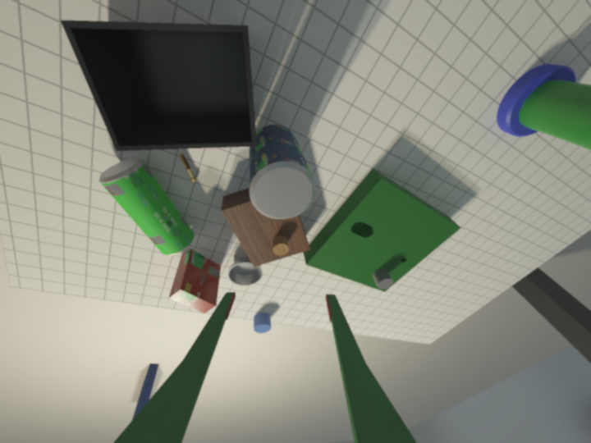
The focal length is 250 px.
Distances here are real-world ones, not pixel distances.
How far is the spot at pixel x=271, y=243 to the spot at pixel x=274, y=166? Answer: 18.7 centimetres
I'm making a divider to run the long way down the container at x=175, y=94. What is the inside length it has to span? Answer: 12.5 centimetres
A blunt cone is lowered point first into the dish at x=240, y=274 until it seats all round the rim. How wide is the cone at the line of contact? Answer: 5.8 centimetres
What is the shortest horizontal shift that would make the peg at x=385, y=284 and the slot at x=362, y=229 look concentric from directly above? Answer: 13.1 centimetres
